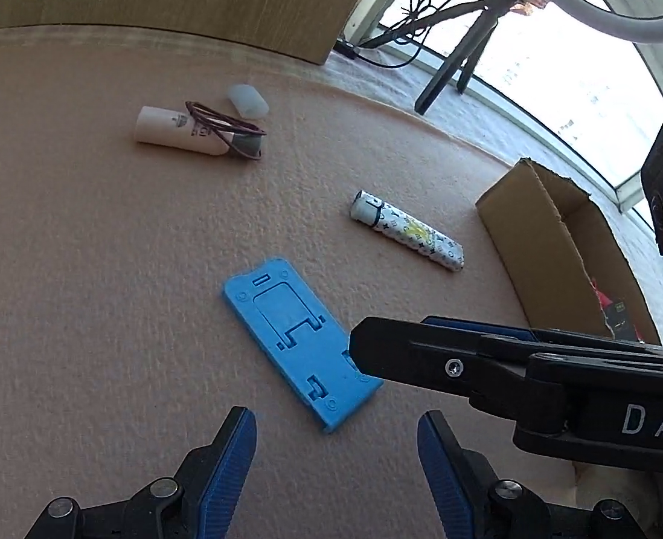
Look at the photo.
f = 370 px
**Between the small white cap seen at <249, 100> and the flat blue phone stand seen at <300, 350>, which is further from where the shot was taken?**
The small white cap.

**Tell me the distance from the viewpoint to the patterned lighter seen at <406, 232>. Use millimetres.**
225 millimetres.

**How much distance separates the camera from the cardboard box seen at <560, 244>? Use millimetres.**
232 millimetres.

**Quick one: depth of the surface at <112, 146>? Use millimetres.**
173 millimetres.

**At what distance from the camera does the surface at <137, 498> appear? Use millimetres.**
64 millimetres.

